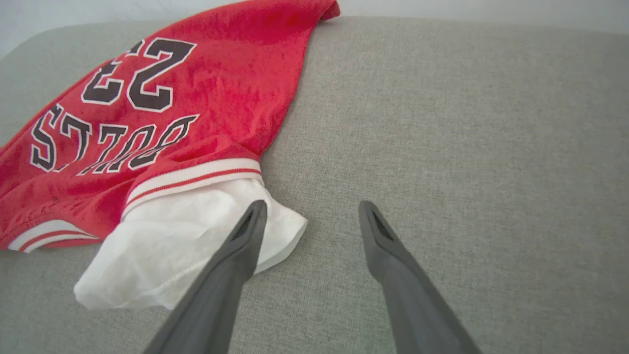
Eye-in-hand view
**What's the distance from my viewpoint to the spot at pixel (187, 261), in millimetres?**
It's 133 mm away.

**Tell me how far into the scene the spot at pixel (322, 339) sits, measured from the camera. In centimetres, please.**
I'd estimate 14.0 cm.

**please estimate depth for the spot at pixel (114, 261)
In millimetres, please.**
It's 125 mm away.

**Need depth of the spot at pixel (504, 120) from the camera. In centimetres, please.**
Roughly 19.0 cm from the viewpoint.

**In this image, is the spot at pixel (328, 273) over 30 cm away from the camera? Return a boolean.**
false

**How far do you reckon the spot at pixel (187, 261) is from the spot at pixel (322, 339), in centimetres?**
~9.0 cm

